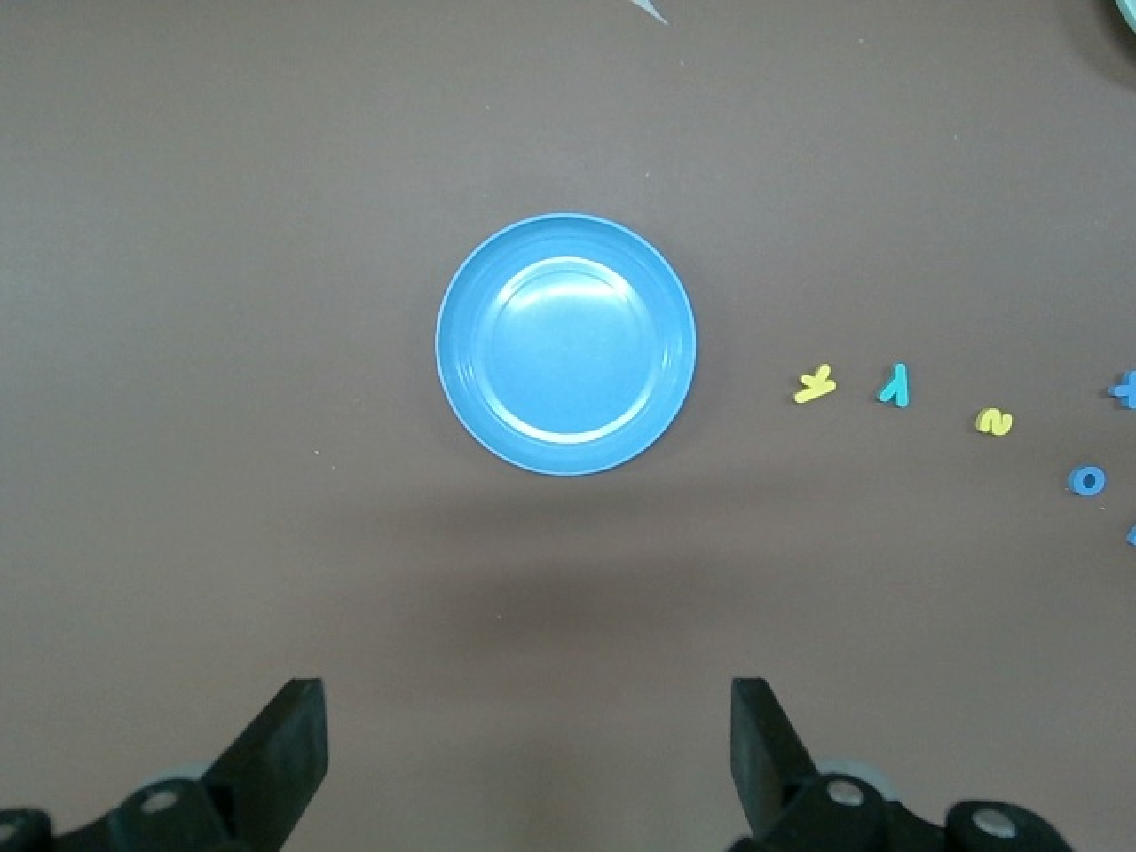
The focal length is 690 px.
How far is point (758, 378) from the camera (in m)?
0.547
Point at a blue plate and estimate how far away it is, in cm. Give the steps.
Pixel: (565, 320)
Edge pixels: (566, 213), (566, 474)
Span in the image = 474 - 213 = 261 px
Physical span ≈ 19.7 cm
Depth = focal length × physical span / span in the image = 690 × 19.7 / 261 = 52.1 cm
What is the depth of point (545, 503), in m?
0.562
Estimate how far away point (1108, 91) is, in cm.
51.4
